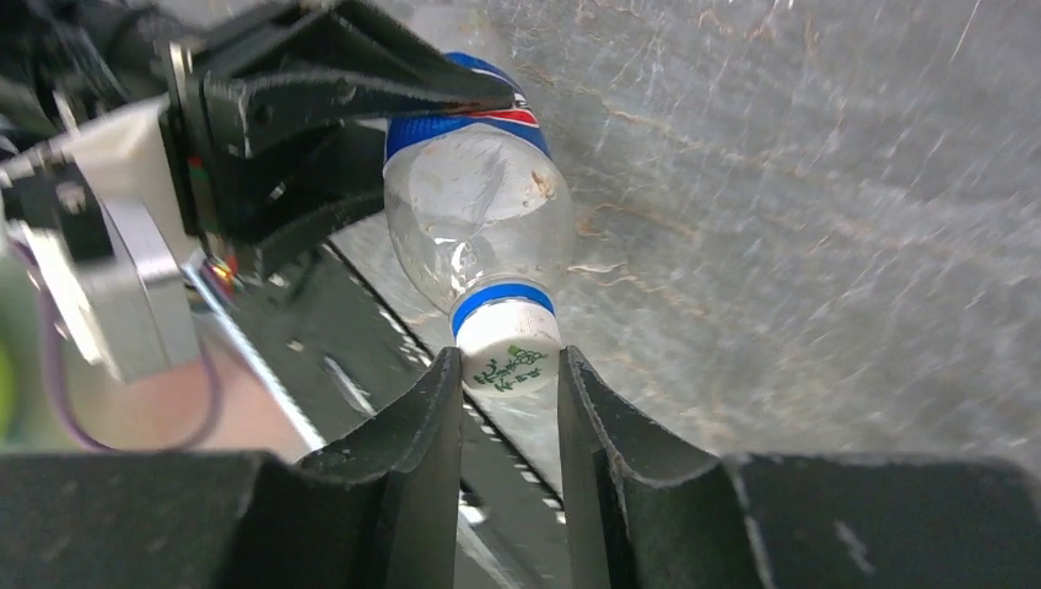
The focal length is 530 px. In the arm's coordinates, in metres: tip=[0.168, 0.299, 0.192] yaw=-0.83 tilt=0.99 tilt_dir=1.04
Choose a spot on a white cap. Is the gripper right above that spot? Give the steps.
White cap: at (507, 338)
Spot straight below the gripper: (512, 355)
Gap right in the image ≈ 0.001 m
Gap up in the image ≈ 0.006 m
Image right, in the arm's axes = (cos(yaw), sin(yaw)) = (cos(-0.83), sin(-0.83)) = (0.675, -0.738)
Image up, in the arm's axes = (-sin(yaw), cos(yaw)) = (0.738, 0.675)
Move = gap right × image right + gap up × image up = 0.001 × (0.675, -0.738) + 0.006 × (0.738, 0.675) = (0.005, 0.003) m
Goal = tip + move = (0.168, 0.299) + (0.005, 0.003) = (0.173, 0.302) m
Length of the move = √(0.005² + 0.003²) = 0.006 m
Lined up (within 0.02 m)? 0.006 < 0.02, so yes
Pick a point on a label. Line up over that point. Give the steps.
Label: at (410, 129)
Spot straight below the gripper: (512, 355)
Gap right in the image ≈ -0.059 m
Gap up in the image ≈ 0.084 m
Image right, in the arm's axes = (cos(yaw), sin(yaw)) = (cos(-0.83), sin(-0.83)) = (0.675, -0.738)
Image up, in the arm's axes = (-sin(yaw), cos(yaw)) = (0.738, 0.675)
Move = gap right × image right + gap up × image up = -0.059 × (0.675, -0.738) + 0.084 × (0.738, 0.675) = (0.022, 0.100) m
Goal = tip + move = (0.168, 0.299) + (0.022, 0.100) = (0.190, 0.399) m
Length of the move = √(0.022² + 0.100²) = 0.102 m
Lined up already (within 0.02 m)? 0.102 ≥ 0.02, so no
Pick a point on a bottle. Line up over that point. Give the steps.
Bottle: at (479, 196)
Spot straight below the gripper: (512, 355)
Gap right in the image ≈ -0.023 m
Gap up in the image ≈ 0.052 m
Image right, in the arm's axes = (cos(yaw), sin(yaw)) = (cos(-0.83), sin(-0.83)) = (0.675, -0.738)
Image up, in the arm's axes = (-sin(yaw), cos(yaw)) = (0.738, 0.675)
Move = gap right × image right + gap up × image up = -0.023 × (0.675, -0.738) + 0.052 × (0.738, 0.675) = (0.023, 0.052) m
Goal = tip + move = (0.168, 0.299) + (0.023, 0.052) = (0.191, 0.351) m
Length of the move = √(0.023² + 0.052²) = 0.057 m
Lined up already (within 0.02 m)? 0.057 ≥ 0.02, so no
